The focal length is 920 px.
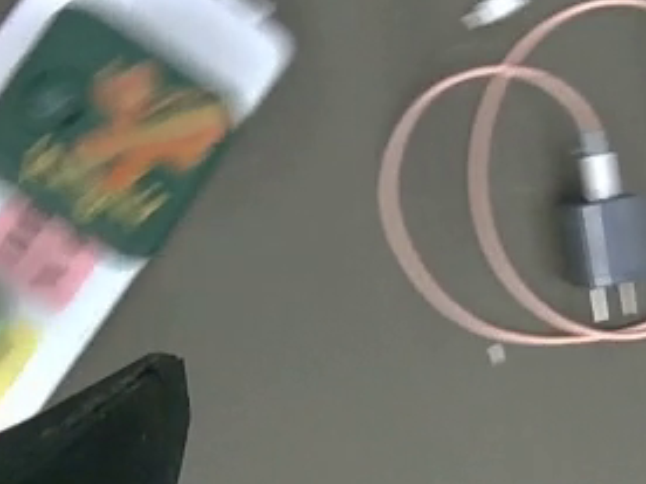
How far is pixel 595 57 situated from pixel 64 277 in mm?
220

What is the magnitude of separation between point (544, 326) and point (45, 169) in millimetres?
207

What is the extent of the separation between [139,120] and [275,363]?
13.1cm

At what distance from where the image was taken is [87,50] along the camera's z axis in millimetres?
252

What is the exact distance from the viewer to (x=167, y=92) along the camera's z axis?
0.836 ft

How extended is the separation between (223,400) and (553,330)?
13.5cm

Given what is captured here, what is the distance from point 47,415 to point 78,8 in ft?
0.529

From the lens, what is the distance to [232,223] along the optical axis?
34.9 cm

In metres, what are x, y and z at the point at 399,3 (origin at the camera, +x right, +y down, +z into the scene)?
(0.030, -0.092, 0.353)

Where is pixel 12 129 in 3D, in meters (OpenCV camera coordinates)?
(-0.080, -0.029, 0.251)

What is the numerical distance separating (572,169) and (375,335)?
105mm

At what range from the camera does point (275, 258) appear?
1.155 feet

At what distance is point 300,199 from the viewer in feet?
1.155

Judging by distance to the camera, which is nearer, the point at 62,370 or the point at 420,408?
the point at 62,370

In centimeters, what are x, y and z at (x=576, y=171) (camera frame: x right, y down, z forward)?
(10.4, -2.9, 36.6)

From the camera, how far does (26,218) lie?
1.010 ft

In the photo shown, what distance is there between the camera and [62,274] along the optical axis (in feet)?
1.022

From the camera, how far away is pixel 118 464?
0.407ft

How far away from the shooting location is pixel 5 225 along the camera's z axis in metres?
0.308
